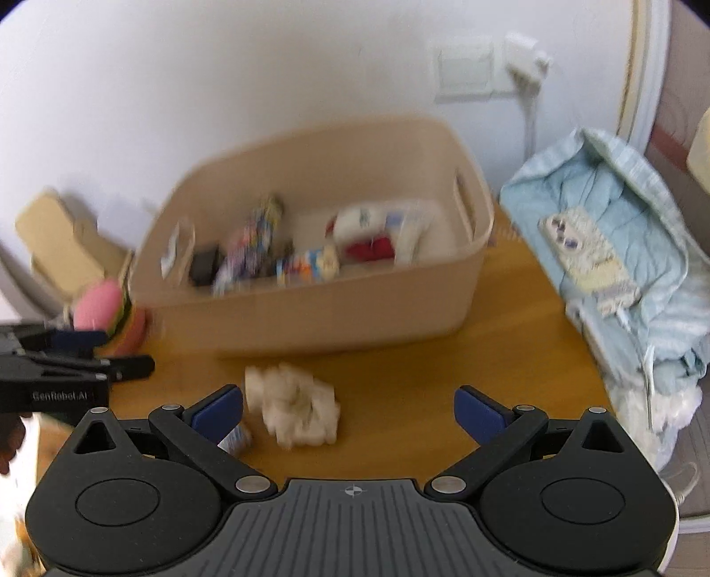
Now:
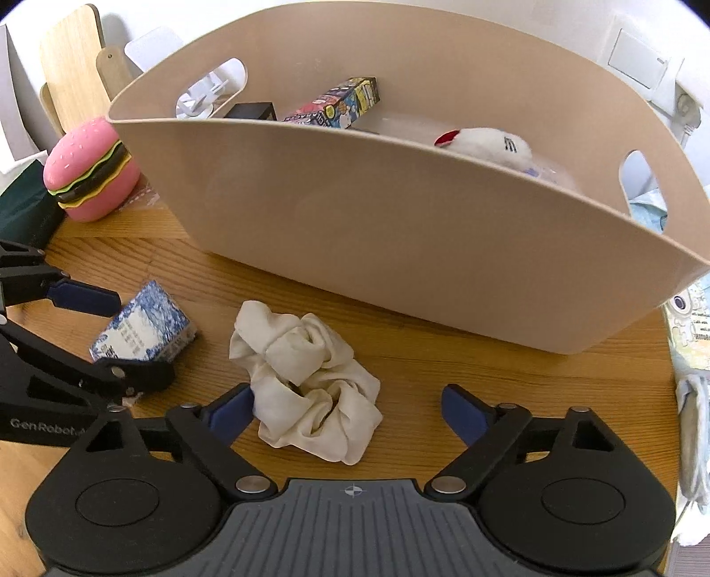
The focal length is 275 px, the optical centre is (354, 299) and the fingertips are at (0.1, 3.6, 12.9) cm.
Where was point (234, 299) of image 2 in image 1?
[242, 379]
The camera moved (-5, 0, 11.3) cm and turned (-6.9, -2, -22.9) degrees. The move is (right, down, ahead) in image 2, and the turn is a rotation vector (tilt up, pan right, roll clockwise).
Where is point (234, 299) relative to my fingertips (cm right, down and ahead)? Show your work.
Same point in image 1: (242, 379)
Lens distortion: small
Without the rotation = (242, 379) rotated by (6.9, 2, 22.9) degrees = (240, 298)
Shift in x = 240 - 234 = 6 px, too small to triangulate
Depth ≈ 16.2 cm
Right of the camera ≈ -7.6 cm
Down from the camera ≈ 0.0 cm
From the fingertips = (right, down, depth) - fingertips = (-7.6, 0.0, 16.2) - (0.1, 3.6, 12.9) = (-7.7, -3.6, 3.3) cm
Would closing now pinch that exact spot? no
